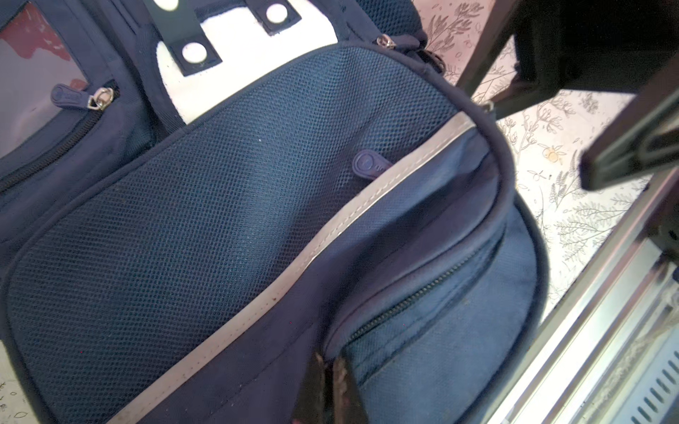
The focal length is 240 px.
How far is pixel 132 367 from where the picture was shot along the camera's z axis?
0.11 meters

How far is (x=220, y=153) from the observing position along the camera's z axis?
0.425ft

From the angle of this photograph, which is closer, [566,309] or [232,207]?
[232,207]

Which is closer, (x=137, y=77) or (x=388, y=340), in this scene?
(x=388, y=340)

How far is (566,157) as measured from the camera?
0.823 ft

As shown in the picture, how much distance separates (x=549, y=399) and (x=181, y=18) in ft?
1.36

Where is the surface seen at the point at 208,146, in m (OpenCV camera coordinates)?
(-0.067, -0.039, 0.130)

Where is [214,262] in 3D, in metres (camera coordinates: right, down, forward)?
(-0.058, 0.019, 0.120)

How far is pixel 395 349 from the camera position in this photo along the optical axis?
9.1 cm

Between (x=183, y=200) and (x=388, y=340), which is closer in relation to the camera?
(x=388, y=340)

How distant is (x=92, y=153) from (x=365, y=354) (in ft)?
0.59

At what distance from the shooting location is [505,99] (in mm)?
132

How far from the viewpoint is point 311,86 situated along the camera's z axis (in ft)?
0.45

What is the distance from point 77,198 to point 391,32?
23.4 centimetres

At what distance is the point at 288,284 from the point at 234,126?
0.09 meters

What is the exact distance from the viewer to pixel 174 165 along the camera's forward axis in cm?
12.8

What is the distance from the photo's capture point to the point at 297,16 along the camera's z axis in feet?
0.52

